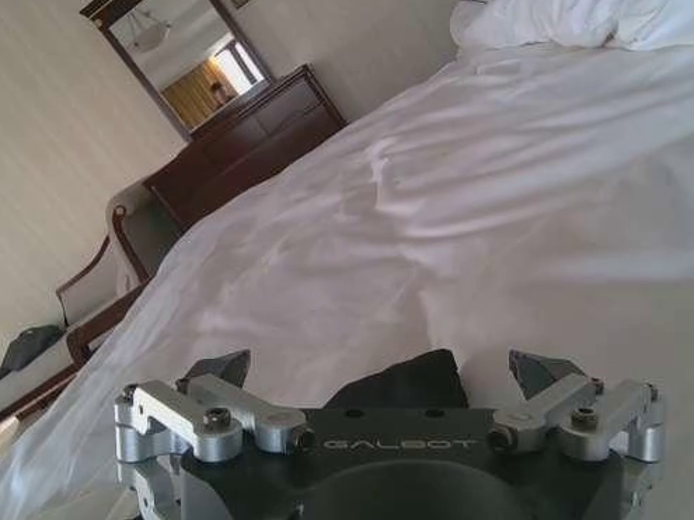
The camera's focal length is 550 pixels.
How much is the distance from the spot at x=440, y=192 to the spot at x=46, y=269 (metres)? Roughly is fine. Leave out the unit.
3.9
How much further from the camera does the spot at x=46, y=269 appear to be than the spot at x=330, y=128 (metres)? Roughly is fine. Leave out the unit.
0.7
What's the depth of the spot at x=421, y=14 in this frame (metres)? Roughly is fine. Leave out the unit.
3.3
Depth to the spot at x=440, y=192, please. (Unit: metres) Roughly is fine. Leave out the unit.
0.6
